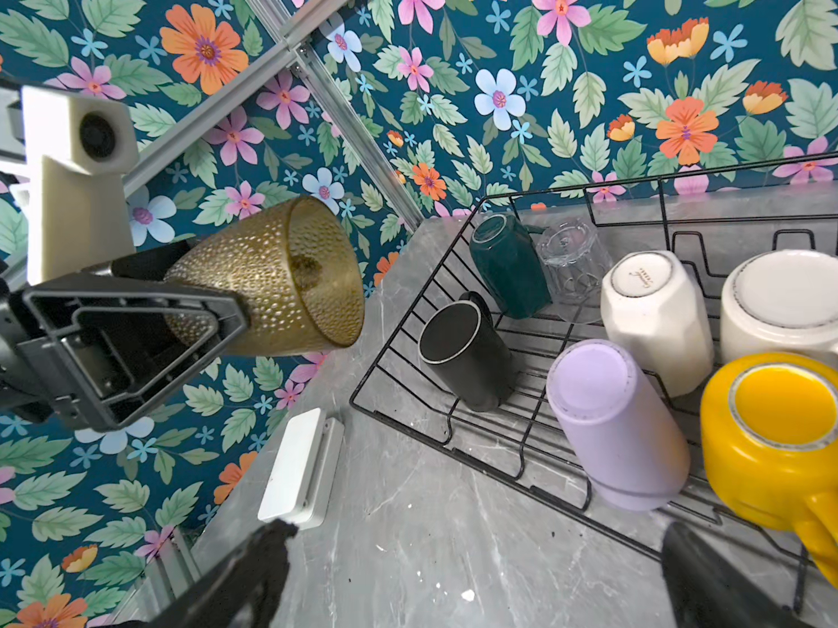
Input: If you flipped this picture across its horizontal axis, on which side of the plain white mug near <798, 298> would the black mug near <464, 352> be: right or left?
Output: left
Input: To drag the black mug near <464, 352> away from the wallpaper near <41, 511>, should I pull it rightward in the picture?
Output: yes
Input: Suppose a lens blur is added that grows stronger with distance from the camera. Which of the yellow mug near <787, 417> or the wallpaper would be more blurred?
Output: the wallpaper
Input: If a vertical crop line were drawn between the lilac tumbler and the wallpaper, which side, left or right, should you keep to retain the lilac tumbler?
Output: right
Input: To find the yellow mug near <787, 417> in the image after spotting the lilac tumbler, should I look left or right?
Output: right
